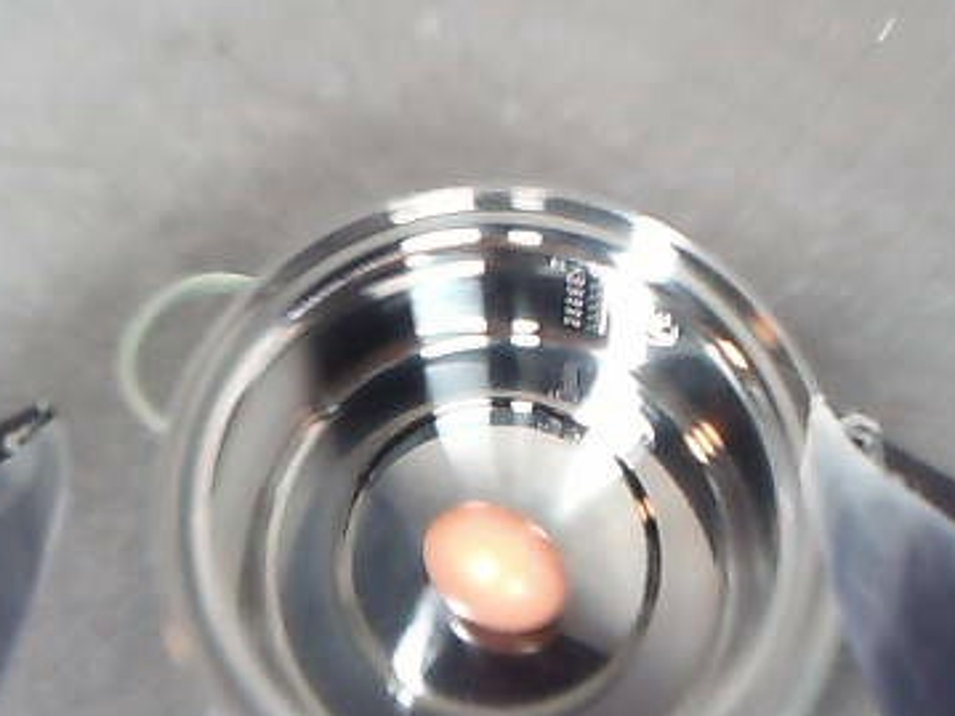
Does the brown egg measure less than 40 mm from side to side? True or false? false
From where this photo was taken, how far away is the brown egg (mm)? approximately 466 mm
